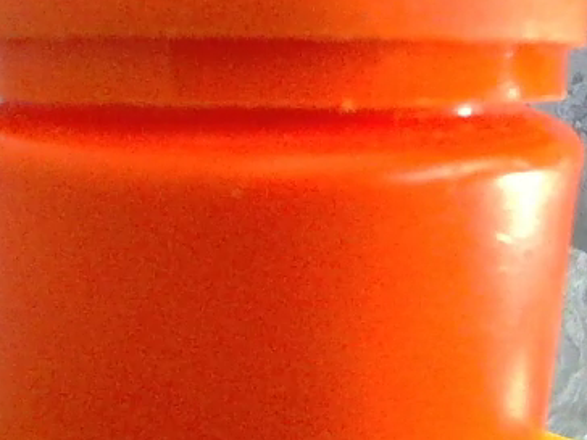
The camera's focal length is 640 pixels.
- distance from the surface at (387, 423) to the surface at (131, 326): 21 millimetres
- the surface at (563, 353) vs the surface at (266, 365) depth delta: 461 millimetres
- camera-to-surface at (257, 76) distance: 45 millimetres
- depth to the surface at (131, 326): 46 millimetres
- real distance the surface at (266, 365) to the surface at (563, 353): 515 millimetres
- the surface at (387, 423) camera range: 49 millimetres
